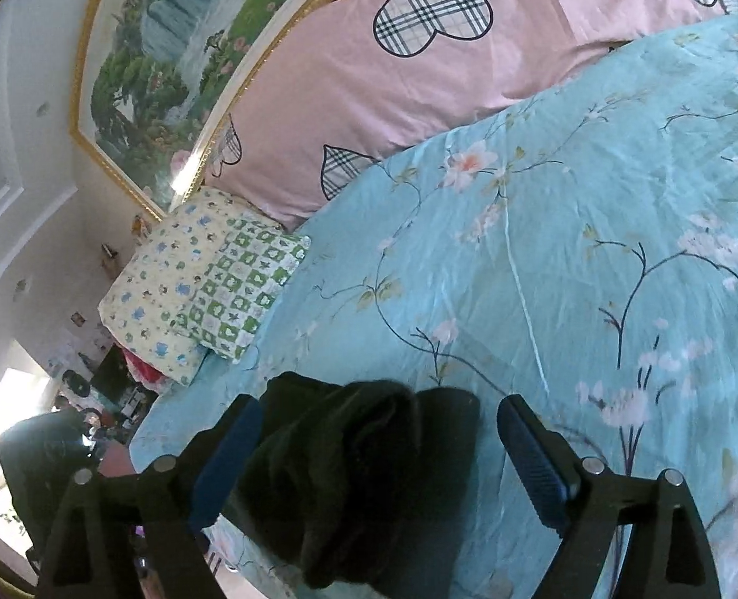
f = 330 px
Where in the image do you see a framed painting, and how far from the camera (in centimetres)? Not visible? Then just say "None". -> [171, 66], 75.4 cm
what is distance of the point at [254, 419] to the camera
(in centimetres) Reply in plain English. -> The distance from the camera to the point at [254, 419] is 10.1 cm.
